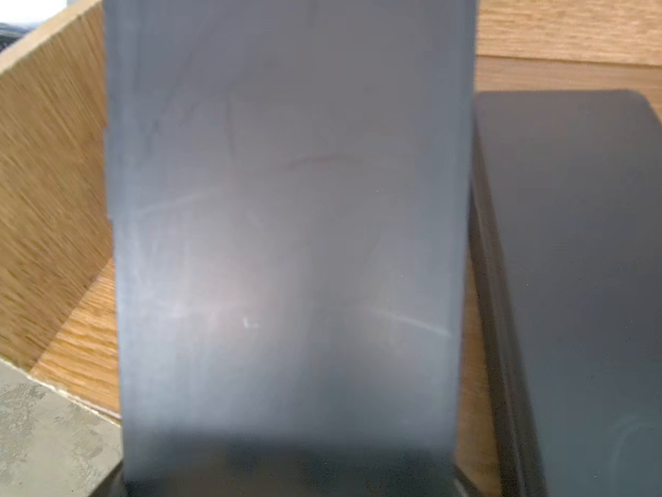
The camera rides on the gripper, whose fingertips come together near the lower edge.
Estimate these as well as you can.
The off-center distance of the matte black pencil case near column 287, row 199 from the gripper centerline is 1 mm to the left.
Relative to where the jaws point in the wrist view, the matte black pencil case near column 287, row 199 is 69 mm up.
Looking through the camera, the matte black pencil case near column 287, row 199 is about 66 mm away.
